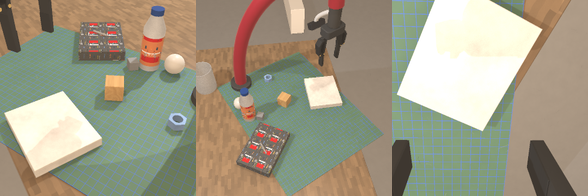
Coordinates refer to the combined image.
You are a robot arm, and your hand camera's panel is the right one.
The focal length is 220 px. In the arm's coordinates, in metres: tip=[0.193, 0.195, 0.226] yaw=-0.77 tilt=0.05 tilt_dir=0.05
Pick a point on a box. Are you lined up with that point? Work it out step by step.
Box: at (467, 59)
Going straight down, the gripper lands at: (464, 72)
Offset right in the image ≈ 0.003 m
Offset up in the image ≈ 0.017 m
Image right, in the arm's axes = (cos(yaw), sin(yaw)) = (cos(-0.77), sin(-0.77)) = (0.718, -0.696)
Image up, in the arm's axes = (-sin(yaw), cos(yaw)) = (0.696, 0.718)
Move = offset right × image right + offset up × image up = 0.003 × (0.718, -0.696) + 0.017 × (0.696, 0.718) = (0.014, 0.010) m
Goal = tip + move = (0.193, 0.195) + (0.014, 0.010) = (0.207, 0.205) m
Distance to move = √(0.014² + 0.010²) = 0.017 m
Lined up (within 0.02 m)? 0.017 < 0.02, so yes
